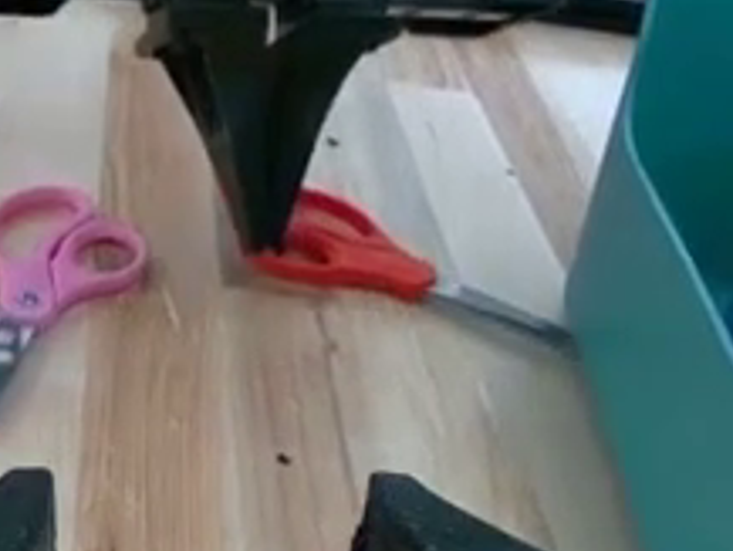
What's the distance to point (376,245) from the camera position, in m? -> The camera is 0.403 metres from point (376,245).
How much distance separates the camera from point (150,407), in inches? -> About 12.2 inches from the camera.
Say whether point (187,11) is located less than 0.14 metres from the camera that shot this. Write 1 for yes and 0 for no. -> 0
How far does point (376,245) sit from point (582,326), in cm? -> Approximately 7.4 centimetres.
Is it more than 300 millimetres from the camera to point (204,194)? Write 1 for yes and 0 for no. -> 1
